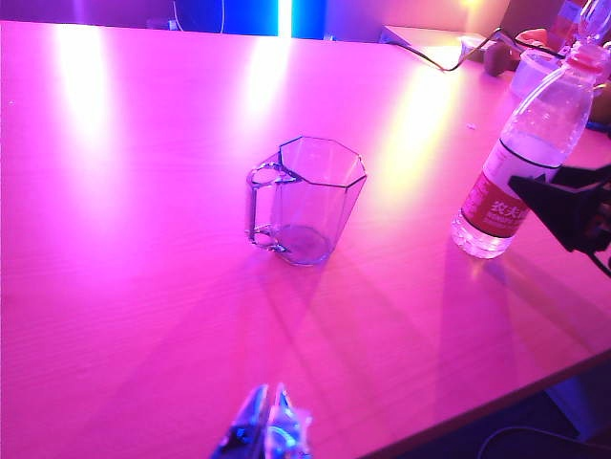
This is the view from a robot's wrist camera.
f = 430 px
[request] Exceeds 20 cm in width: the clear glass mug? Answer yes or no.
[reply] no
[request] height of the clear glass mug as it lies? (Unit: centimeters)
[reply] Its top is 10.5 cm up.
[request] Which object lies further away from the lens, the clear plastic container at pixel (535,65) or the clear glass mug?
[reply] The clear plastic container is the farther one.
